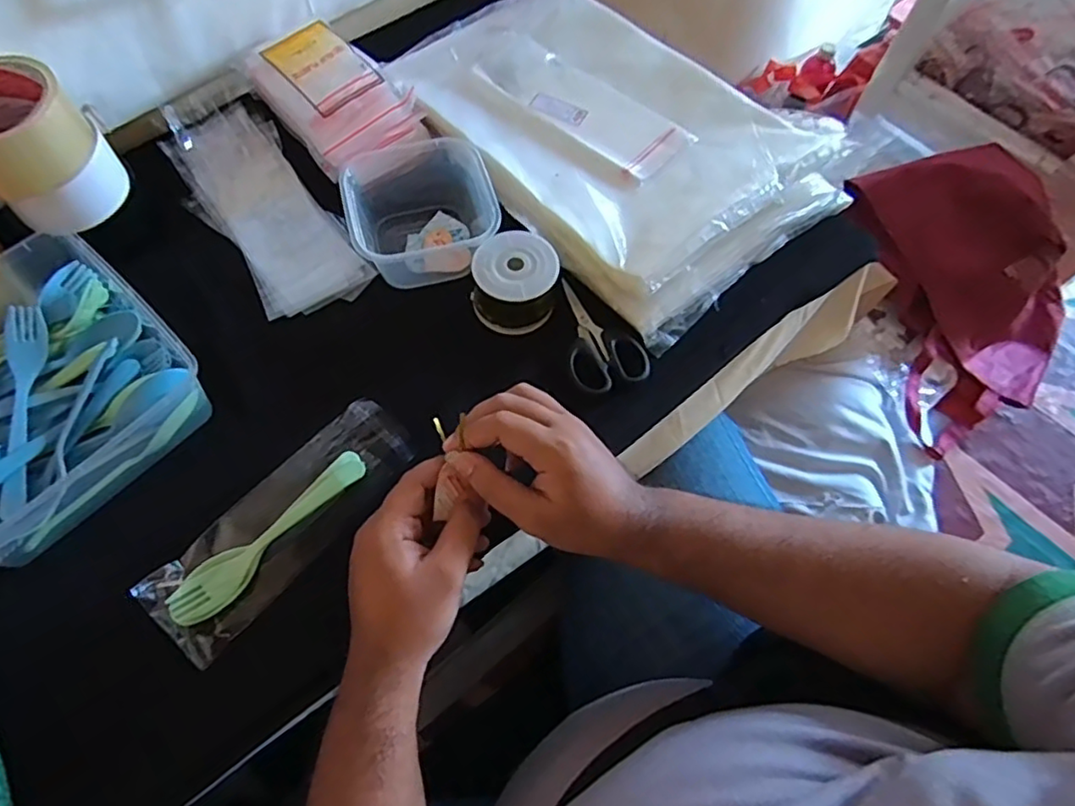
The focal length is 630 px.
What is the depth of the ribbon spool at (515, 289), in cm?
50.9
